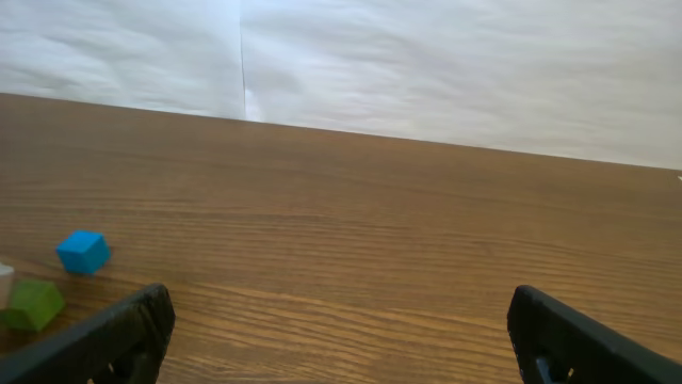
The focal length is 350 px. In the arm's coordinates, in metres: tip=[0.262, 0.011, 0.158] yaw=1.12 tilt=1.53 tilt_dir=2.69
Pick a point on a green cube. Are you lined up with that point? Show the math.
Green cube: at (31, 304)
Going straight down, the gripper lands: below the picture
Offset right in the picture ~ -0.218 m
Offset up in the picture ~ 0.102 m
Picture right, in the arm's axes = (cos(yaw), sin(yaw)) = (cos(1.12), sin(1.12)) = (0.436, 0.900)
Picture up, in the arm's axes = (-sin(yaw), cos(yaw)) = (-0.900, 0.436)
Move = offset right * picture right + offset up * picture up = -0.218 * (0.436, 0.900) + 0.102 * (-0.900, 0.436) = (-0.187, -0.152) m
New position = tip + move = (0.262, 0.011) + (-0.187, -0.152) = (0.075, -0.141) m
Length of the move = sqrt((-0.187)**2 + (-0.152)**2) = 0.241 m
Lined up (within 0.02 m)? 0.241 >= 0.02, so no
